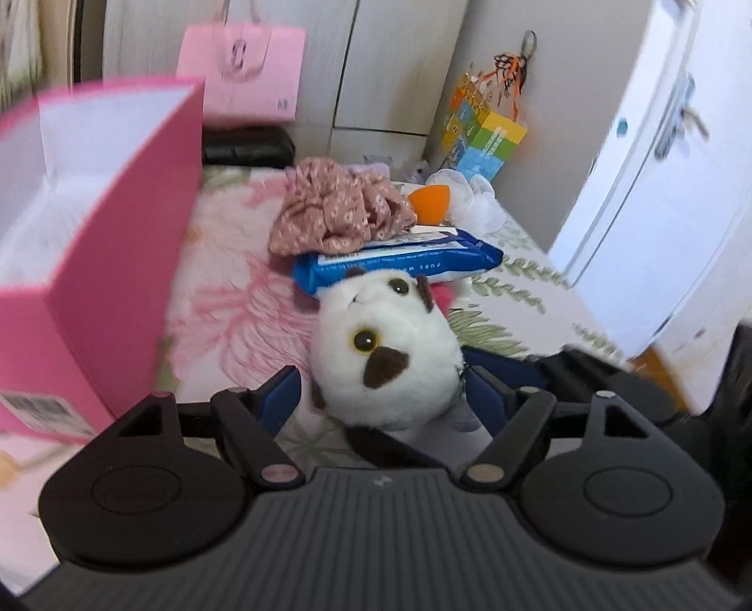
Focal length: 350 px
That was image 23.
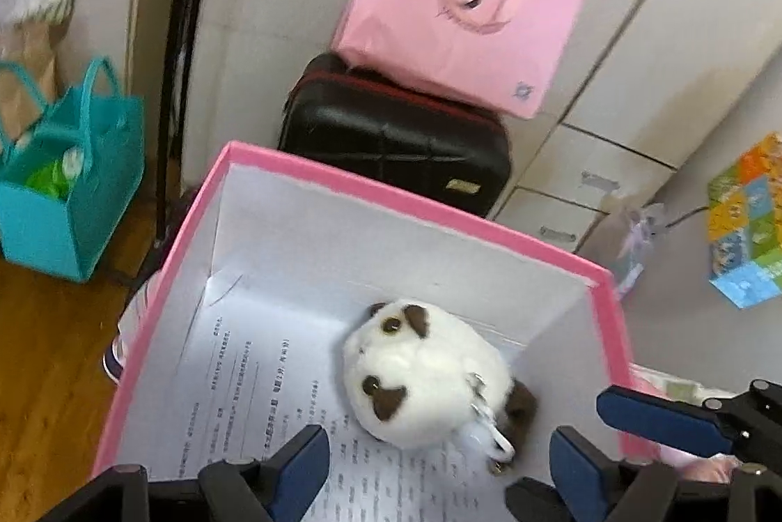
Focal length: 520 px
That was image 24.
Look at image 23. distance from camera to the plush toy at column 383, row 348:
12.6 centimetres.
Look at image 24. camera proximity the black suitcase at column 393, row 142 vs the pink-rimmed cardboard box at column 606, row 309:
The pink-rimmed cardboard box.
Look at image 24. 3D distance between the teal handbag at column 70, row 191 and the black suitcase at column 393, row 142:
48.7 centimetres.
